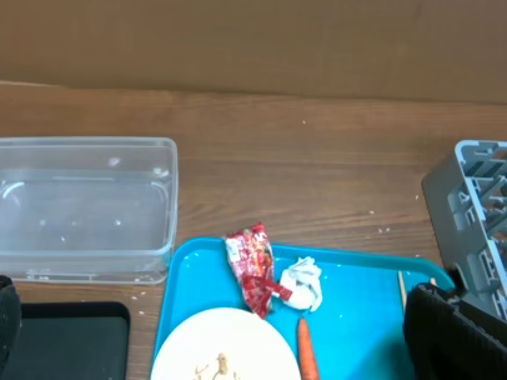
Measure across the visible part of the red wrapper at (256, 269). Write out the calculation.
Real span: about 10.8 cm
Opposite edges: (240, 230), (270, 302)
Span in pixels = sqrt((270 - 240)^2 + (302 - 230)^2) = 78 px
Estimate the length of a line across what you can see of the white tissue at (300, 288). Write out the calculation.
Real span: about 6.8 cm
Opposite edges: (299, 259), (302, 309)
Span in pixels = sqrt((302 - 299)^2 + (309 - 259)^2) = 50 px
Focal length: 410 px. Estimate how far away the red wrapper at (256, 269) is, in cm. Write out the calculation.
Distance from the camera = focal length * real span / span in pixels = 410 * 10.8 / 78 = 56.8 cm
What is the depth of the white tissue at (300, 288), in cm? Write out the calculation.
Distance from the camera = focal length * real span / span in pixels = 410 * 6.8 / 50 = 55.8 cm
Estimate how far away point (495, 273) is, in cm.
50.6
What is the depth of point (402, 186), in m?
0.691
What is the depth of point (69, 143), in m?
0.620
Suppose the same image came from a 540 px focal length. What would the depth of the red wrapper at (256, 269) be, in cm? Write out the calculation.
Distance from the camera = focal length * real span / span in pixels = 540 * 10.8 / 78 = 74.8 cm
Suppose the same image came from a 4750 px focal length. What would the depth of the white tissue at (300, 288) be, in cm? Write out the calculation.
Distance from the camera = focal length * real span / span in pixels = 4750 * 6.8 / 50 = 646.0 cm
